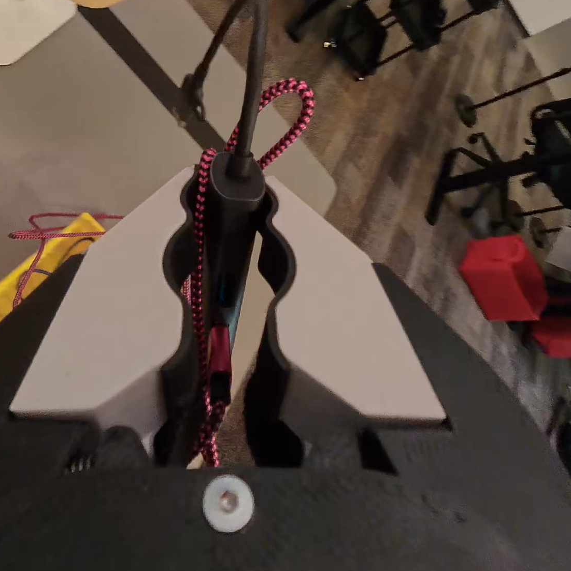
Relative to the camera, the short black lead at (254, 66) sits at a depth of 103 mm.
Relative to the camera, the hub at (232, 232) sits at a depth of 117 mm.
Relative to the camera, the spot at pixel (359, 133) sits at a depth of 2122 mm.
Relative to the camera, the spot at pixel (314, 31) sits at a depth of 1950 mm.
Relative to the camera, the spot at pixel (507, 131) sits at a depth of 3467 mm.
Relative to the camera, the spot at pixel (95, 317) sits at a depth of 76 mm.
